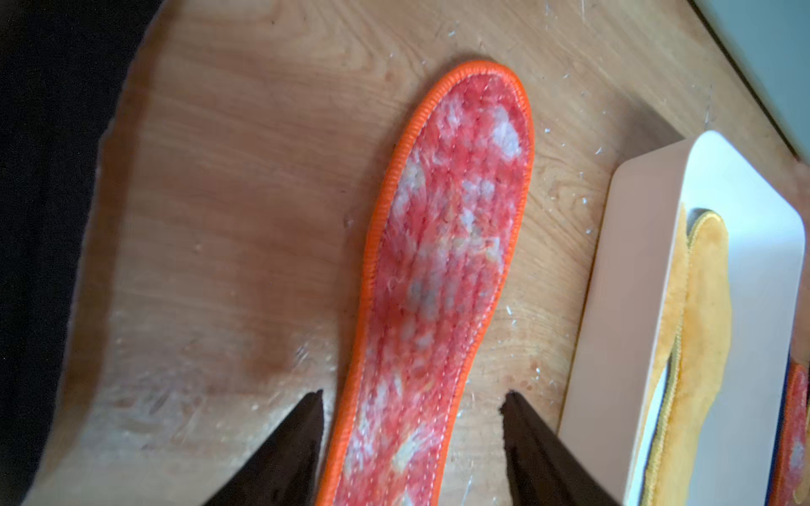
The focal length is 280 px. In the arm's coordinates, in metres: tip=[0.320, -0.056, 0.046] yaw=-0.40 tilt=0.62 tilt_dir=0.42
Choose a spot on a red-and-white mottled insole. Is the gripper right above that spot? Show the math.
Red-and-white mottled insole: at (460, 197)
Where the gripper would land: (383, 373)
Gap right in the picture ~ 0.036 m
Gap up in the picture ~ 0.069 m
Picture right, in the arm's axes = (cos(yaw), sin(yaw)) = (cos(-0.40), sin(-0.40)) = (0.921, -0.389)
Picture up, in the arm's axes = (-sin(yaw), cos(yaw)) = (0.389, 0.921)
Move = gap right * picture right + gap up * picture up = 0.036 * (0.921, -0.389) + 0.069 * (0.389, 0.921) = (0.060, 0.050) m
New position = tip + move = (0.320, -0.056) + (0.060, 0.050) = (0.380, -0.006) m
Distance to move = sqrt(0.060**2 + 0.050**2) = 0.078 m
Lined up (within 0.02 m)? 0.078 >= 0.02, so no
